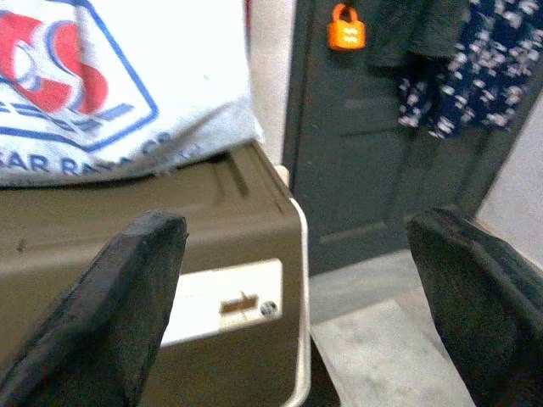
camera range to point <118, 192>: 28.5 cm
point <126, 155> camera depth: 26.3 cm
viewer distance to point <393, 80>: 81.3 cm
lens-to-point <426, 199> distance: 109.7 cm
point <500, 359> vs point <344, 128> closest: point <500, 359>
